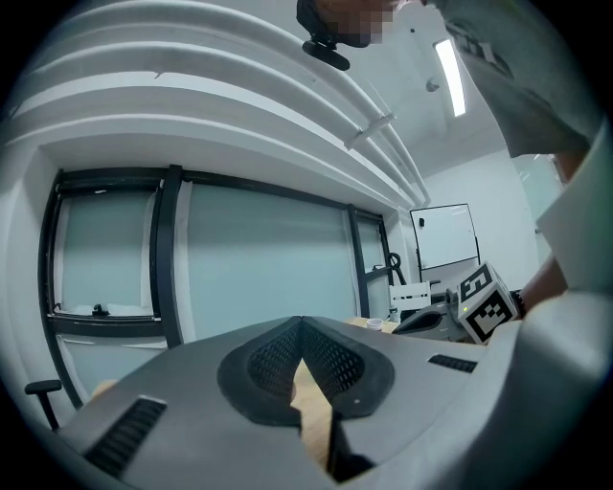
Give me the depth of the spot at 237,188. Round it. Write numbers in words.

Ninety-two centimetres.

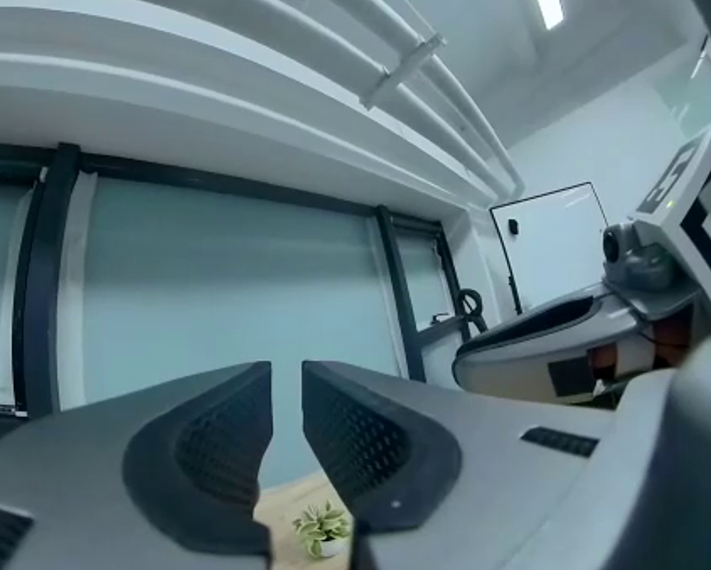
Give me the depth of the spot at 445,326. Round it. Write numbers in words.

One hundred ninety-eight centimetres.

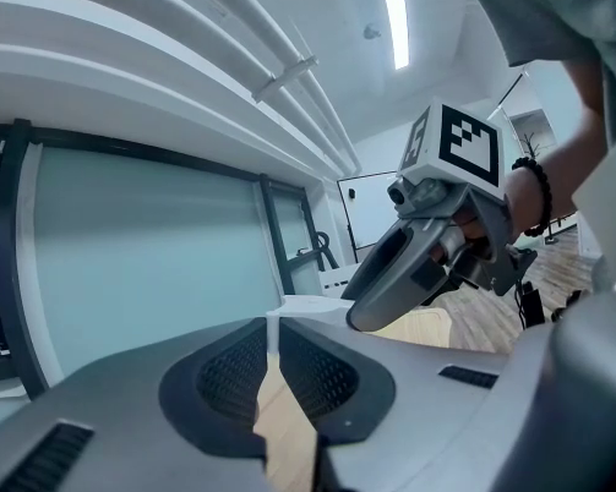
Give me the depth of the spot at 143,86. Round it. Write numbers in words.

Forty centimetres.

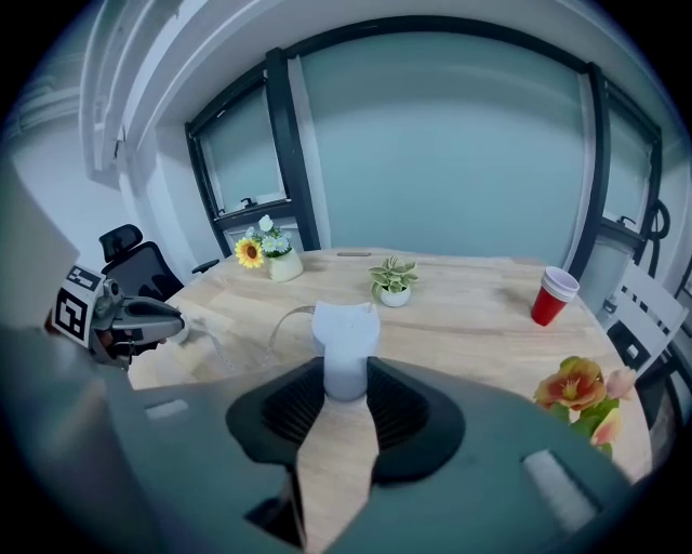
Give me the depth of the spot at 333,398. Round it. Write numbers in words.

Ten centimetres.

